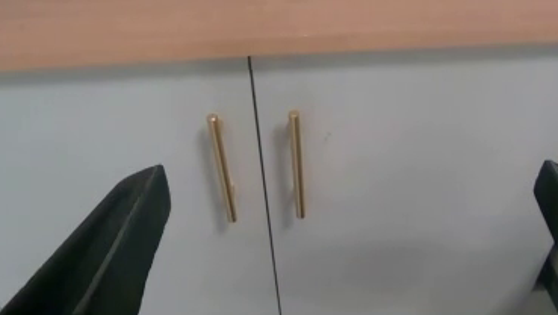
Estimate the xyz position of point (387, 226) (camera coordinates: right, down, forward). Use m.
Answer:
(0.147, 0.092, 0.648)

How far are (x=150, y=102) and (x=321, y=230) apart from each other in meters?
0.276

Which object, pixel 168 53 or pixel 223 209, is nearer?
pixel 168 53

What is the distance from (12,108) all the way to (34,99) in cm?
2.6

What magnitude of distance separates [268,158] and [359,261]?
0.235 m

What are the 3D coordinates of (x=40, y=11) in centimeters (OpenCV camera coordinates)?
(-24.4, -14.9, 54.0)

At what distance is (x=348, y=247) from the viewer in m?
0.675

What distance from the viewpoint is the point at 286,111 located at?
1.718ft

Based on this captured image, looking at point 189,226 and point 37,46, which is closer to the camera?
point 37,46

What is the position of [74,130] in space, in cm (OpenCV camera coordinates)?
(-20.9, -2.7, 53.0)

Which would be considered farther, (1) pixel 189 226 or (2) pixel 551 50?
(1) pixel 189 226

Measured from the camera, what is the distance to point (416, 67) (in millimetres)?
493

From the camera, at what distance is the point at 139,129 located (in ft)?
1.743

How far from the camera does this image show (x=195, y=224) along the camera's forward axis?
2.071ft

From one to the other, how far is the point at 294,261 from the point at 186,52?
344mm

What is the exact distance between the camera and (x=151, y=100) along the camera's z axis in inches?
20.07

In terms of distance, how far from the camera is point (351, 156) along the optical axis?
22.31 inches

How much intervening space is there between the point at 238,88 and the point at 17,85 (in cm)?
20.8

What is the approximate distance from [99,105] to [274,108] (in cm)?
17.4

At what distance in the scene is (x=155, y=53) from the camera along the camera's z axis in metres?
0.470

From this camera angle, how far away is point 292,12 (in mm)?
507
